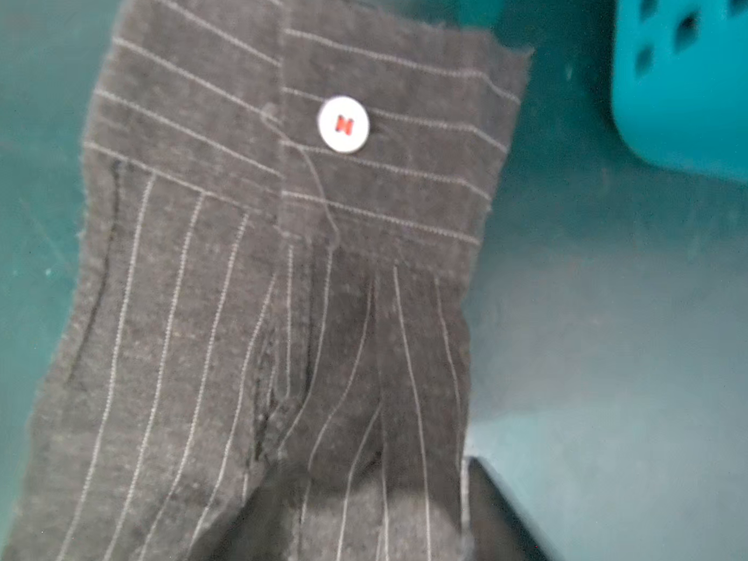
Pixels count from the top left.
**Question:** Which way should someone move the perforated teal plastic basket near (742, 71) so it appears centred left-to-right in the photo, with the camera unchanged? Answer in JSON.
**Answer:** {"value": "left"}

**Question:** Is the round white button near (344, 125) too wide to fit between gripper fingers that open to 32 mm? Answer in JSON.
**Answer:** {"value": false}

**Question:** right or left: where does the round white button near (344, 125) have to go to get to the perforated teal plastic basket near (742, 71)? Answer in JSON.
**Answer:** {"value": "right"}

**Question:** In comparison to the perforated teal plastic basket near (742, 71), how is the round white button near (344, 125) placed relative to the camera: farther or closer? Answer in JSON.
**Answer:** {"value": "farther"}

